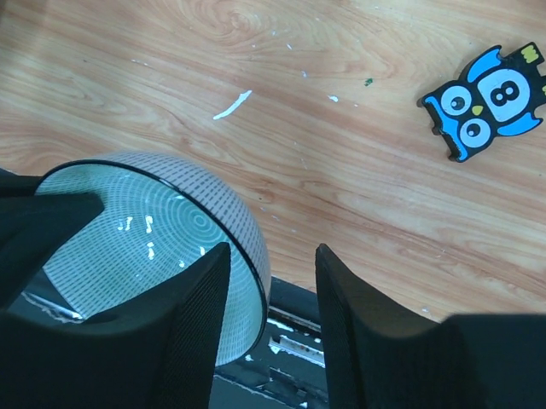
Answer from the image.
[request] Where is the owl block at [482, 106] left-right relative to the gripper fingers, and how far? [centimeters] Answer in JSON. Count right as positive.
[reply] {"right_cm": 12.4}
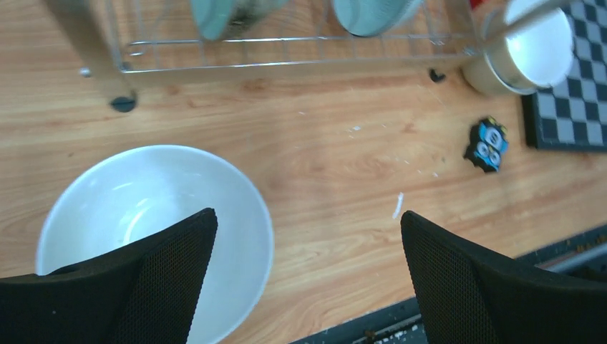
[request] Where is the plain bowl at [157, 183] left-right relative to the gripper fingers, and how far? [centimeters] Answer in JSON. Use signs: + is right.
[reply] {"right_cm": -12.9}
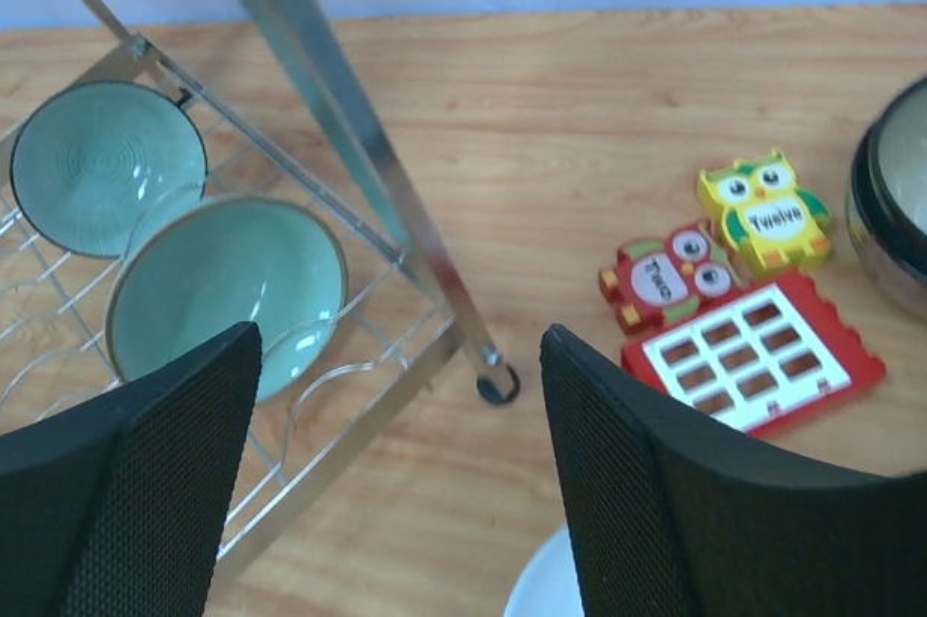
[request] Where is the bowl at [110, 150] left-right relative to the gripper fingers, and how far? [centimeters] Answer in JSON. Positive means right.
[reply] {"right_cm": -19.6}
